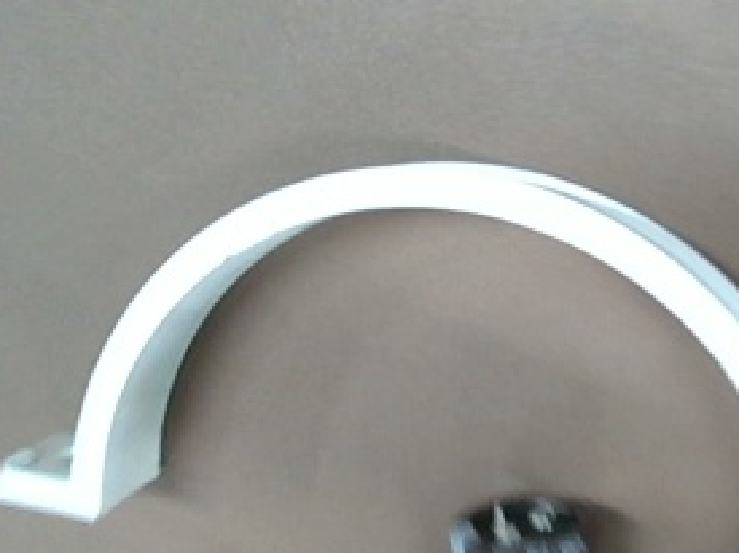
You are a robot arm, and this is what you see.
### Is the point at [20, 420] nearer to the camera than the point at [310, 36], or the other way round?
point at [310, 36]

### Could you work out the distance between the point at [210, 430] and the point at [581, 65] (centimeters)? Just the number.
11.7

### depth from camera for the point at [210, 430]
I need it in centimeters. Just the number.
24.7

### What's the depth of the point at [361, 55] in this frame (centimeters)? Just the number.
21.7

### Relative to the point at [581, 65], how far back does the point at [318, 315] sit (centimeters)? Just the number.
3.1

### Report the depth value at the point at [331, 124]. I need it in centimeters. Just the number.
22.2

